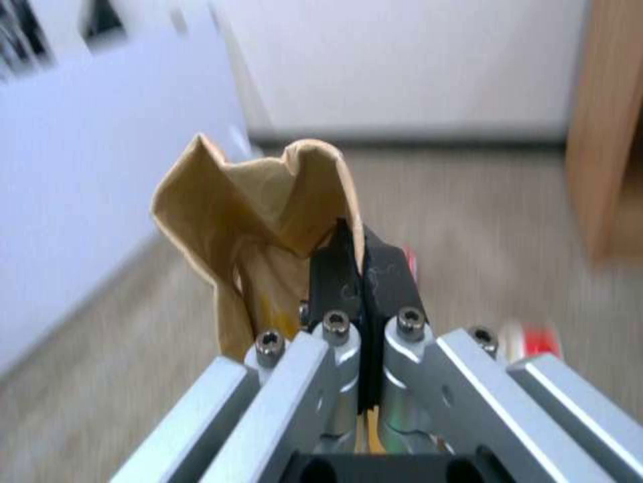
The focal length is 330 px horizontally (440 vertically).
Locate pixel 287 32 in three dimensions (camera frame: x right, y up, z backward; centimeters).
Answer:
(-11.2, 49.6, -103.1)

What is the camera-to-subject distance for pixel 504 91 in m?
0.85

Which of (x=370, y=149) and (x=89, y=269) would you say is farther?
(x=370, y=149)

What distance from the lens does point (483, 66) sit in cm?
84.1

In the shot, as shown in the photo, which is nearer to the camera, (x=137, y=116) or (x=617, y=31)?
(x=617, y=31)

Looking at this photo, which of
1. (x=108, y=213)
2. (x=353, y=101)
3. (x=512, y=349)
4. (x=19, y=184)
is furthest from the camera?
(x=353, y=101)

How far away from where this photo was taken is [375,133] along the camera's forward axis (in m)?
1.06

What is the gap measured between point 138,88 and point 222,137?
0.31 meters

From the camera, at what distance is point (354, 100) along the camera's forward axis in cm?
104.2

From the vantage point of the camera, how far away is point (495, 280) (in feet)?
1.99

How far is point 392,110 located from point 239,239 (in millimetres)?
924

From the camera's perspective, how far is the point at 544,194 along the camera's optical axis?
0.74m

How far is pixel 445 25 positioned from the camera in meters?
0.84

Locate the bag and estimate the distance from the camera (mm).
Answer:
(254, 208), 154 mm

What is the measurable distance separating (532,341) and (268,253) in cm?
47.9

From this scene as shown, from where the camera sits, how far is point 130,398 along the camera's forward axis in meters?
0.60

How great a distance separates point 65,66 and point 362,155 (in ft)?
2.59

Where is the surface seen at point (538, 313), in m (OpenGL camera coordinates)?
(0.357, -0.090, -0.541)
